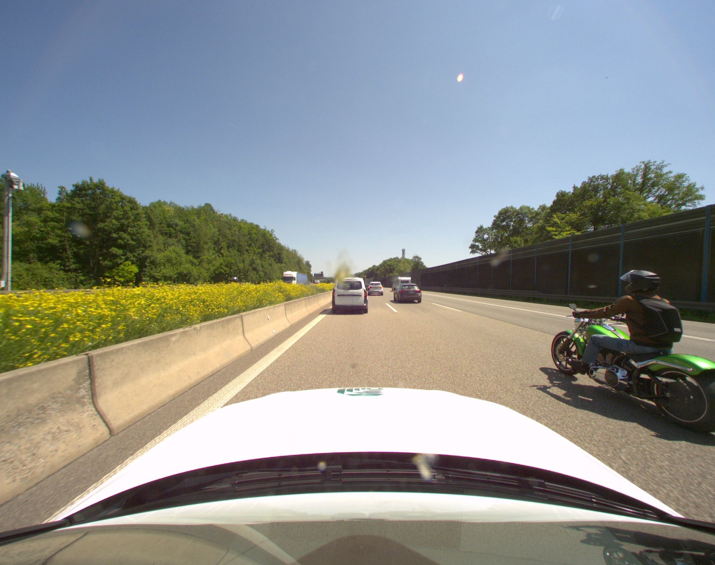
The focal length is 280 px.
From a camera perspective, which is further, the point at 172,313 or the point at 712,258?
the point at 712,258

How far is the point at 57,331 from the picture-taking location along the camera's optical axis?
8.88ft

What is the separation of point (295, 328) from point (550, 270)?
73.2ft

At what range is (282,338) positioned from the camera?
25.3 ft

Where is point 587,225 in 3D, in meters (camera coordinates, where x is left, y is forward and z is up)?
(-35.66, 43.75, 8.62)

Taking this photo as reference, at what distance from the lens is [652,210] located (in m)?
39.0

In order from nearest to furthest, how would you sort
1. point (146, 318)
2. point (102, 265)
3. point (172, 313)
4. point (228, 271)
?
1. point (146, 318)
2. point (172, 313)
3. point (102, 265)
4. point (228, 271)

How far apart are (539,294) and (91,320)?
83.1ft

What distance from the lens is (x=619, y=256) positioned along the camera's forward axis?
1672 cm

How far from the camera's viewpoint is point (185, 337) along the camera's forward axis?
14.1 feet

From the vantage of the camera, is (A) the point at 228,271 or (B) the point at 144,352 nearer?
(B) the point at 144,352

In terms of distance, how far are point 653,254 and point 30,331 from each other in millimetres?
22233

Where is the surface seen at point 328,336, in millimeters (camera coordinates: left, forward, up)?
(839, 8066, -1520)

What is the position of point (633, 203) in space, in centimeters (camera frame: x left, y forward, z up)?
(-4038, 4116, 1136)

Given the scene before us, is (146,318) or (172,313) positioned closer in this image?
(146,318)

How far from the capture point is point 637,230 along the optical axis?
618 inches

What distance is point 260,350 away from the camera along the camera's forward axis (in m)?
6.32

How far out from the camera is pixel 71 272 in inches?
1122

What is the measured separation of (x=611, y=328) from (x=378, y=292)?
2932 cm

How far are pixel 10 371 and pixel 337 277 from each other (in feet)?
37.0

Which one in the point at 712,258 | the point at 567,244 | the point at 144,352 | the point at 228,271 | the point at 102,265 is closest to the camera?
the point at 144,352

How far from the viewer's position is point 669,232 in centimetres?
1405

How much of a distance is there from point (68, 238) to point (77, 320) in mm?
37398
